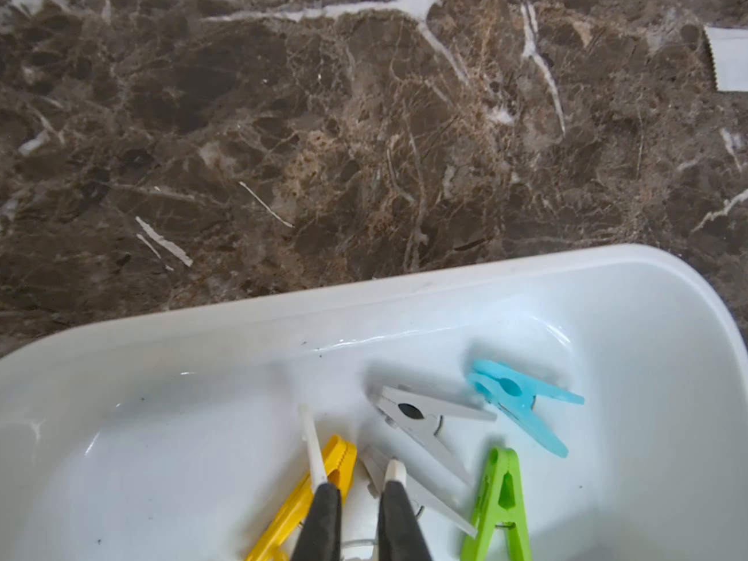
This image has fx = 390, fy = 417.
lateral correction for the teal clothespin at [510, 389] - Right
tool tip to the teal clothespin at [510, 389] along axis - 7 centimeters
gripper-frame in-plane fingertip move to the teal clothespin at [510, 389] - Right: 7 centimeters, then down: 3 centimeters
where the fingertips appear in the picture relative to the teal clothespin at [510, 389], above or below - Below
